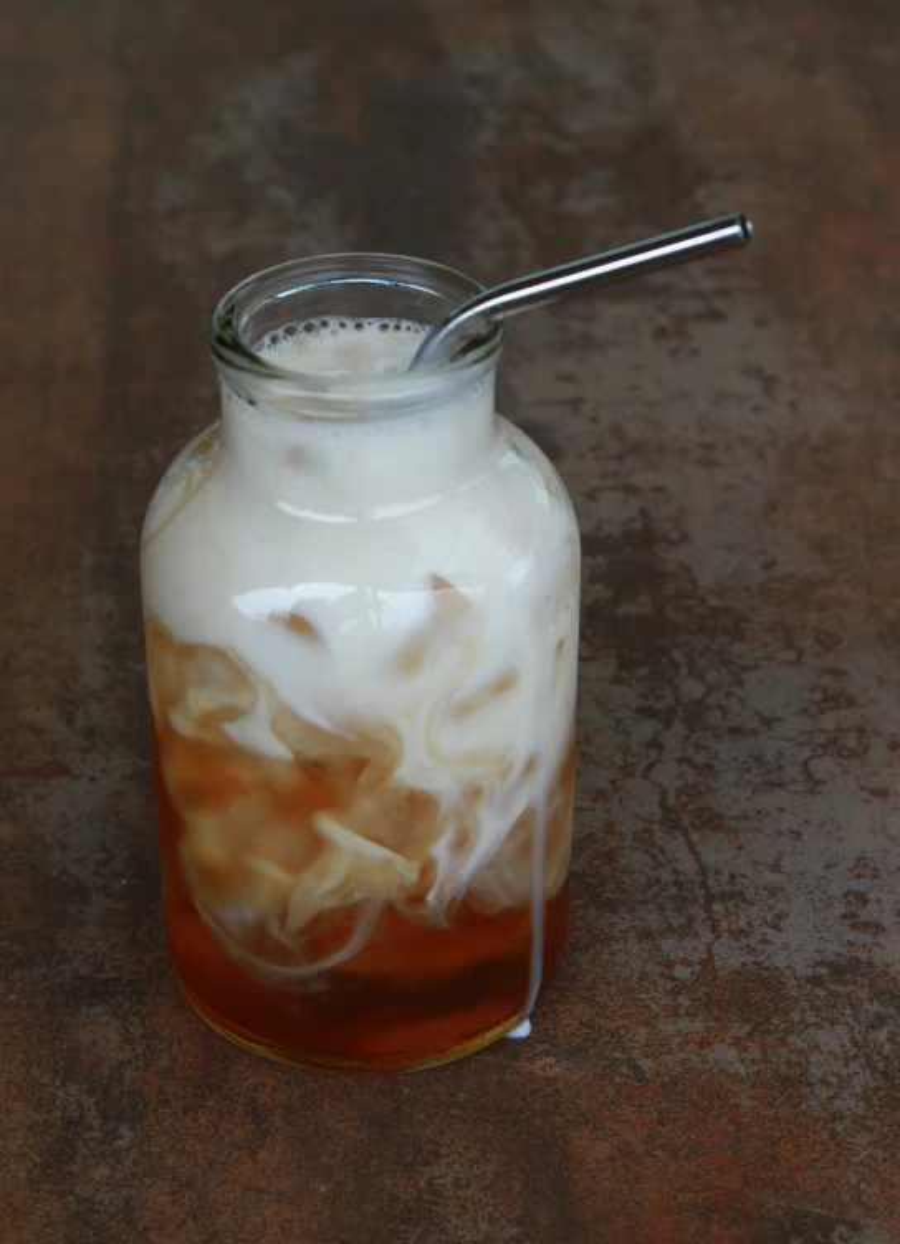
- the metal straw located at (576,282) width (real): 5 mm
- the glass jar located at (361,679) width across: 78 mm
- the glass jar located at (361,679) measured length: 150 mm
